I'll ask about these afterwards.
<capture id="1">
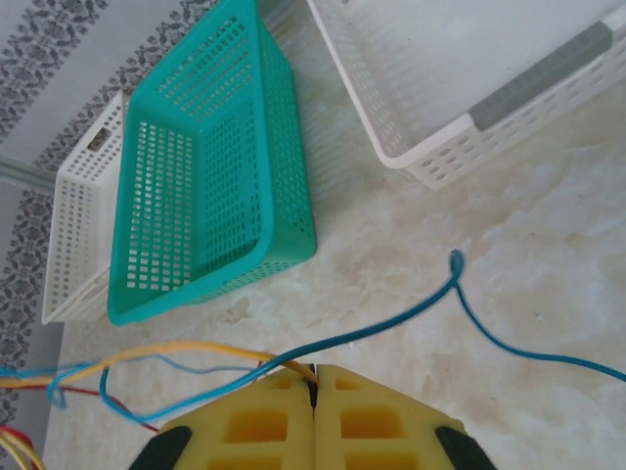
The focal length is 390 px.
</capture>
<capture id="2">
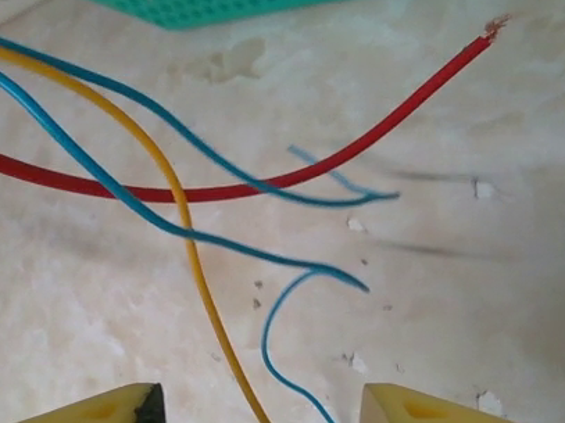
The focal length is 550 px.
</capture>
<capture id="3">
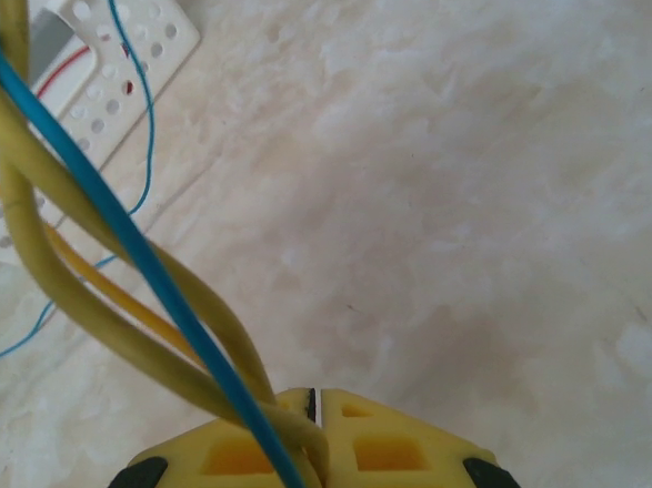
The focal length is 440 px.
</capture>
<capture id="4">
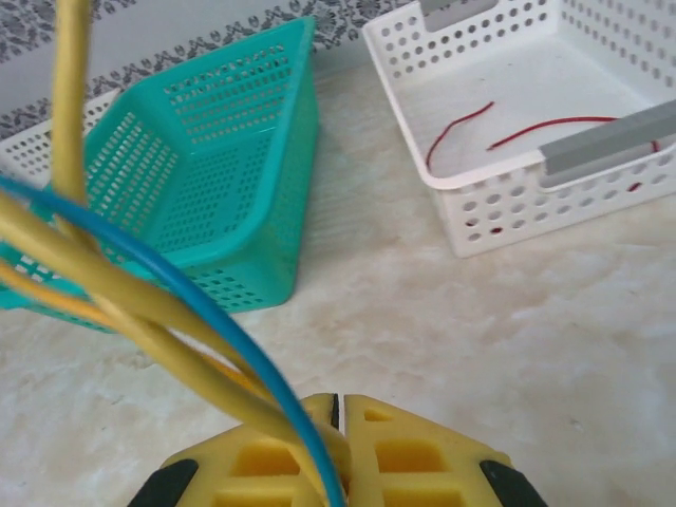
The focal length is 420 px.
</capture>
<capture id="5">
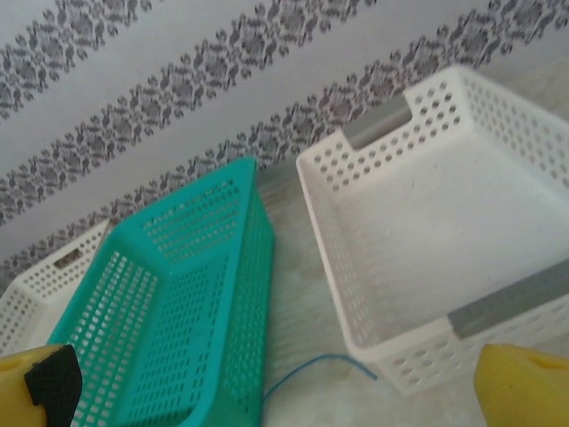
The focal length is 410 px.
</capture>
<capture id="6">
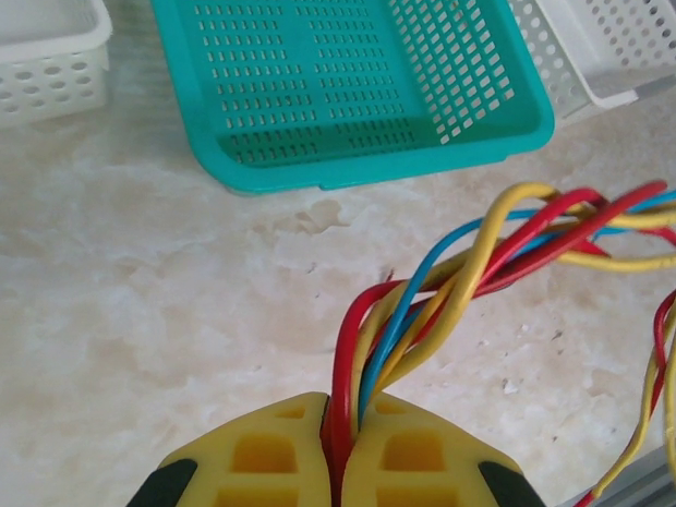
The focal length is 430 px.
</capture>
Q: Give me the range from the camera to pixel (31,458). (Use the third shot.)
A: Approximately 22.2 cm
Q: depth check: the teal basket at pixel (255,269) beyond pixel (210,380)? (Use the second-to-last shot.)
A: Yes
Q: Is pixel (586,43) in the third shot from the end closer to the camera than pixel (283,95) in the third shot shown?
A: No
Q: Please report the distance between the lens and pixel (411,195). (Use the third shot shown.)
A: Approximately 19.7 cm
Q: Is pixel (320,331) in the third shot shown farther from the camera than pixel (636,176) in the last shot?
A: No
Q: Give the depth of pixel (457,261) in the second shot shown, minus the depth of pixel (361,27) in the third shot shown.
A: -4.6 cm
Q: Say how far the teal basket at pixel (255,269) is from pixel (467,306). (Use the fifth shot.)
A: Approximately 23.0 cm
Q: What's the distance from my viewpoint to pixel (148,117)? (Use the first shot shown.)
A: Approximately 55.5 cm
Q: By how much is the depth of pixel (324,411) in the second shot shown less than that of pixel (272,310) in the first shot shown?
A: 21.5 cm
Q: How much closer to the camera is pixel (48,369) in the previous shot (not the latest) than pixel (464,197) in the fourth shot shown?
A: 16.6 cm
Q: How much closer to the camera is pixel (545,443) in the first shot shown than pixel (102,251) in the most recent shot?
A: 3.9 cm
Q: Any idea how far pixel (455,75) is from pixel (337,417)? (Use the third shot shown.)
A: Approximately 18.4 cm
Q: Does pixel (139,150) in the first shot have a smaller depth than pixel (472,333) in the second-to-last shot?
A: No
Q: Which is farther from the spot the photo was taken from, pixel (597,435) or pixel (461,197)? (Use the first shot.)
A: Pixel (461,197)
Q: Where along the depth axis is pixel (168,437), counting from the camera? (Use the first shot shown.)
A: Approximately 6.1 cm
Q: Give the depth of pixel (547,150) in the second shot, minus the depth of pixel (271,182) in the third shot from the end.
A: -6.7 cm
